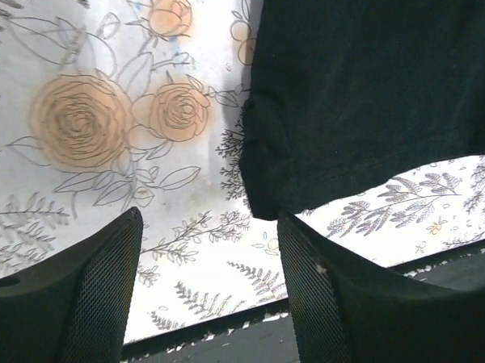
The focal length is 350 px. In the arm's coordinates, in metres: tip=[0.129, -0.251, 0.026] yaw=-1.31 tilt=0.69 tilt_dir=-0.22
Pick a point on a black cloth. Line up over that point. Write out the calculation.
Black cloth: at (381, 52)
Where the gripper would land: (195, 200)
Gap right in the image: about 0.098 m
Gap up in the image: about 0.069 m
Image right, in the arm's axes = (cos(yaw), sin(yaw)) = (cos(-1.31), sin(-1.31)) = (0.258, -0.966)
Image up, in the arm's axes = (-sin(yaw), cos(yaw)) = (0.966, 0.258)
Move = gap right * image right + gap up * image up = 0.098 * (0.258, -0.966) + 0.069 * (0.966, 0.258) = (0.092, -0.077) m
New position = tip + move = (0.129, -0.251) + (0.092, -0.077) = (0.221, -0.328) m
Distance to move = sqrt(0.092^2 + (-0.077)^2) = 0.120 m
Lined up already (within 0.02 m)? 0.120 >= 0.02, so no
